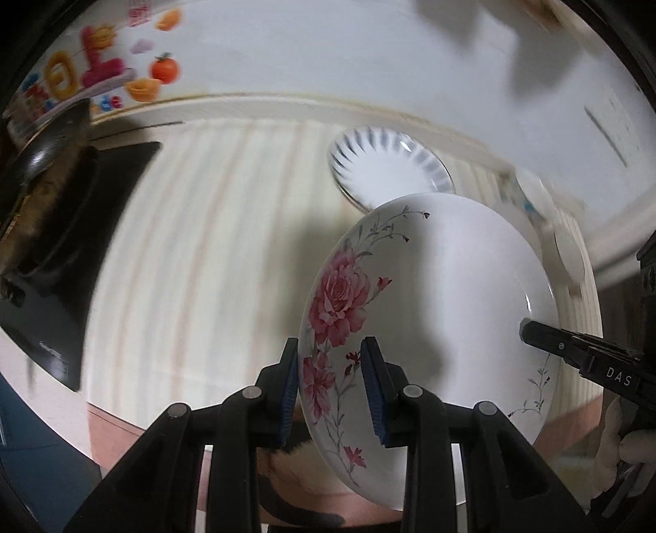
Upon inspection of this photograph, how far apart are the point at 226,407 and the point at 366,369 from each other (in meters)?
0.057

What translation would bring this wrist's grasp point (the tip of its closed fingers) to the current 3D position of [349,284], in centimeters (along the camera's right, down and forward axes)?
(1.0, -3.2, 0.8)

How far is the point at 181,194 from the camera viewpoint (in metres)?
0.284

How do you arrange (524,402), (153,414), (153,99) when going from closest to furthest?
(524,402), (153,414), (153,99)

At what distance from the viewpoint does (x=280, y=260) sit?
0.275 meters

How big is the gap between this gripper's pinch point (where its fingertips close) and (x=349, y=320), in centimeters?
1.8

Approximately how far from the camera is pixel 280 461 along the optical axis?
8.05 inches

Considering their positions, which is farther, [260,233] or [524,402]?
[260,233]

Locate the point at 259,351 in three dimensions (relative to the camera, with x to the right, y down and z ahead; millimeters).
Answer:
(-73, 73, 241)

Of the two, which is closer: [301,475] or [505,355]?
[505,355]

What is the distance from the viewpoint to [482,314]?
0.565 feet

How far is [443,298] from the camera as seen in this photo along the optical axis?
17.2cm

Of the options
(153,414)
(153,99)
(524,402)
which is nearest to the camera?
(524,402)

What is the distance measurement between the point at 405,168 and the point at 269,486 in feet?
1.503

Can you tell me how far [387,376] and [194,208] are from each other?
0.303m

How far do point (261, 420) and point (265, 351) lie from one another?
0.594 feet

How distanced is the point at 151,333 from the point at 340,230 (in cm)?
25.5

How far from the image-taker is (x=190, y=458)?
0.171 feet

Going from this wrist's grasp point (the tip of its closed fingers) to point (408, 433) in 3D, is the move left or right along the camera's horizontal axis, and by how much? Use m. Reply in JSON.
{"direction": "right", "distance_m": 0.025}

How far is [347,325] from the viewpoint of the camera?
138mm

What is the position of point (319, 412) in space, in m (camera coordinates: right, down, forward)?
(-0.006, 0.067, 0.114)

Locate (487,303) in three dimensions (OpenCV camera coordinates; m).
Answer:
(0.125, 0.019, 0.174)

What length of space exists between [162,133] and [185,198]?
186 millimetres

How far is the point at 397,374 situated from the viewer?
0.294 feet

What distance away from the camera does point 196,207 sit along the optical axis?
281mm

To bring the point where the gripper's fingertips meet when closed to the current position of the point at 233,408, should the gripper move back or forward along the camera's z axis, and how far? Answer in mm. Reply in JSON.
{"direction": "back", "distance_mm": 63}

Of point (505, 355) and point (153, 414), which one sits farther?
point (153, 414)
